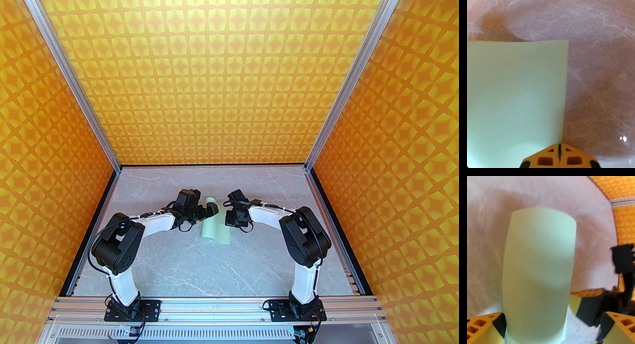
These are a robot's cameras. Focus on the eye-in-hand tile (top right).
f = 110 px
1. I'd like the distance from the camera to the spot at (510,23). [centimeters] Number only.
10.0
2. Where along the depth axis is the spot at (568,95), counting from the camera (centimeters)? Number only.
8.4
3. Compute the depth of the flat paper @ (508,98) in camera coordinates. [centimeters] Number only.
10.3
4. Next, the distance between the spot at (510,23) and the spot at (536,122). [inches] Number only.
4.2
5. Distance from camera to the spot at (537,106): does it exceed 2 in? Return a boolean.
True
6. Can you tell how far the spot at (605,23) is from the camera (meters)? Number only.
0.068
